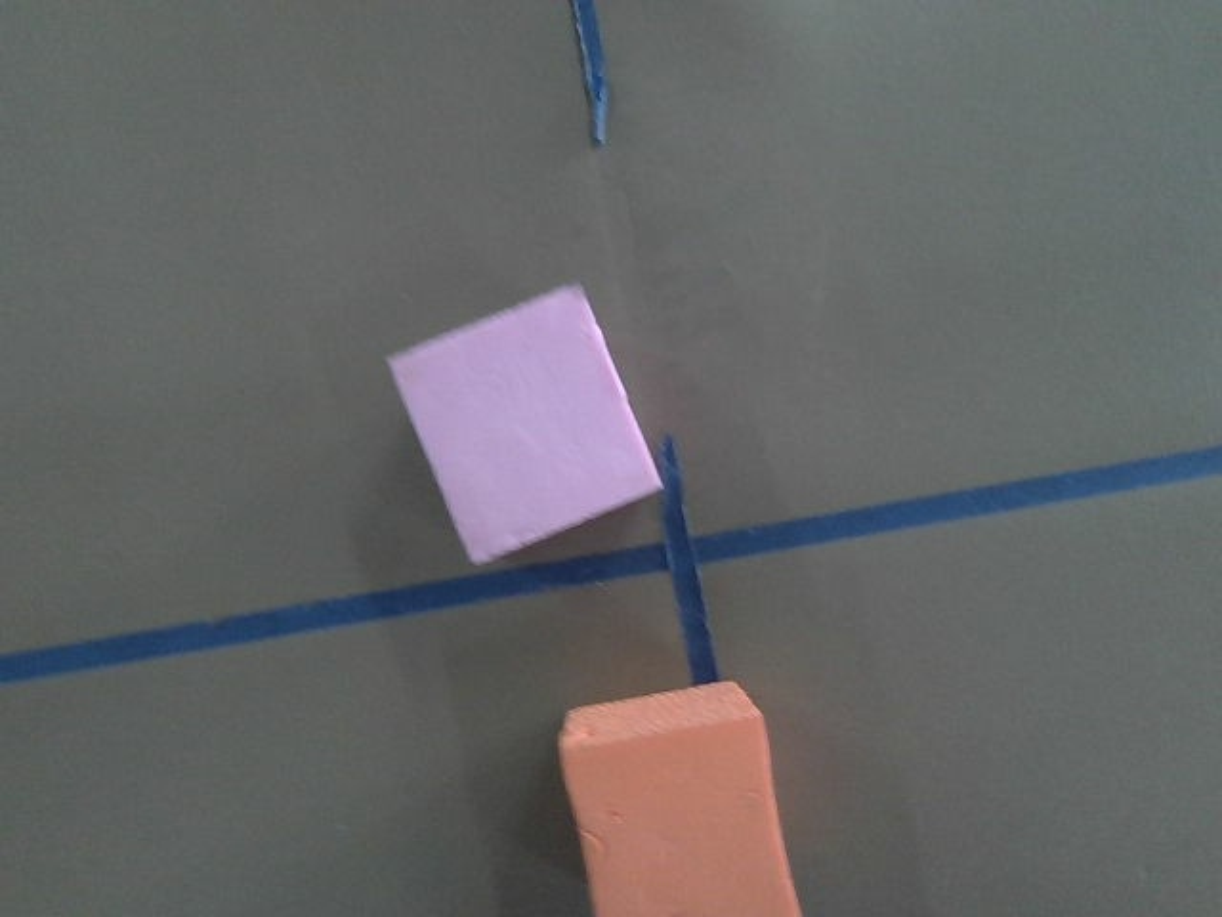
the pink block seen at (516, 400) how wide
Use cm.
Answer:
It's about 6.0 centimeters across.
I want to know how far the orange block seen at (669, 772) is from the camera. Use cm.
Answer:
Maybe 24.6 centimeters.
